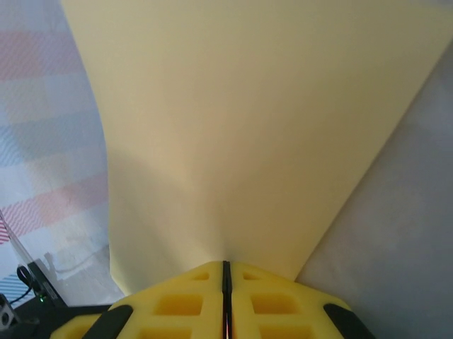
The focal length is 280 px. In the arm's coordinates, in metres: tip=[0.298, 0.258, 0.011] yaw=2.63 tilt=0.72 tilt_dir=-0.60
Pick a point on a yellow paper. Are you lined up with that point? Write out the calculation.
Yellow paper: pixel (249, 111)
Where the gripper would land if lowered vertically: (235, 268)
Error right in the image ~ 0.005 m
Error up in the image ~ 0.054 m
Image right, in the arm's axes = (cos(yaw), sin(yaw)) = (cos(2.63), sin(2.63)) = (-0.872, 0.490)
Image up, in the arm's axes = (-sin(yaw), cos(yaw)) = (-0.490, -0.872)
Move = error right * image right + error up * image up = 0.005 * (-0.872, 0.490) + 0.054 * (-0.490, -0.872) = (-0.031, -0.045) m
Goal = tip + move = (0.298, 0.258) + (-0.031, -0.045) = (0.267, 0.213) m
Distance to move = sqrt((-0.031)**2 + (-0.045)**2) = 0.055 m
Lined up (within 0.02 m)? 0.055 >= 0.02, so no
